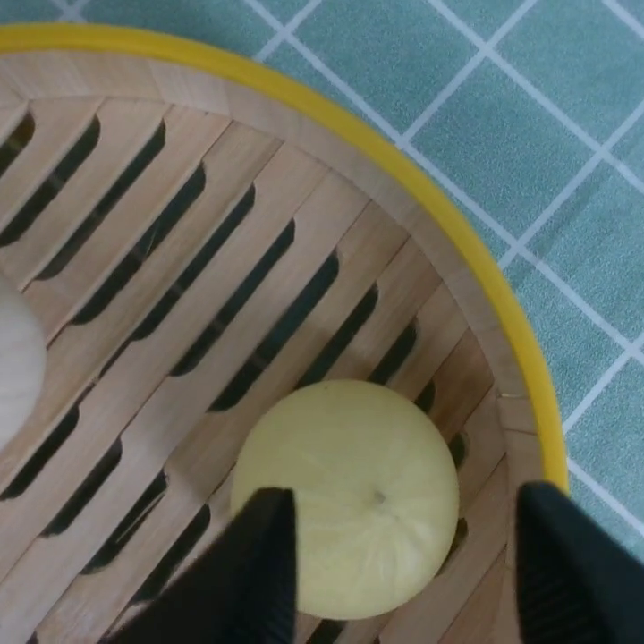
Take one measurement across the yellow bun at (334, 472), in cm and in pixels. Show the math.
Real size ≈ 5.3 cm
Edges: (282, 398), (419, 592)
Apparent size = √((419 − 282)² + (592 − 398)²) = 237 px
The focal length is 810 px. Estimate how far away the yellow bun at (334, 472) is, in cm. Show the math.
Distance from the camera = focal length × real size ÷ apparent size = 810 × 5.3 ÷ 237 = 18.1 cm
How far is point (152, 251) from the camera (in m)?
0.21
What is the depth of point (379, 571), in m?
0.17
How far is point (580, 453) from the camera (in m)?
0.25
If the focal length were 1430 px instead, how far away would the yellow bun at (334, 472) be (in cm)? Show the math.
Distance from the camera = focal length × real size ÷ apparent size = 1430 × 5.3 ÷ 237 = 32.0 cm
